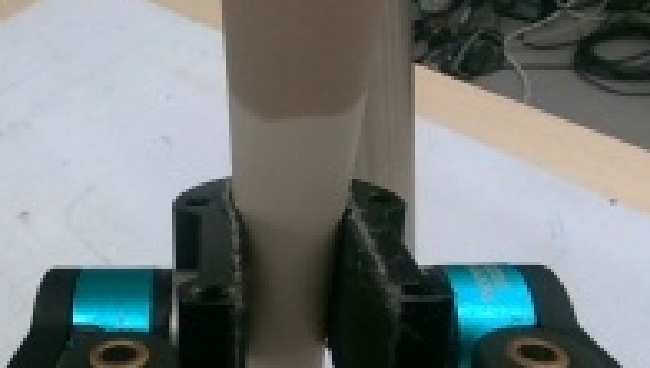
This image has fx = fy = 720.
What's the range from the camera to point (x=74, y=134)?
55.8 cm.

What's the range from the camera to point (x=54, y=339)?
7.5 cm.

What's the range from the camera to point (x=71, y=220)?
48.2 cm.

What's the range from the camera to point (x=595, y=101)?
158.6 cm.

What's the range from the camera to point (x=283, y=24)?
7.7 cm.

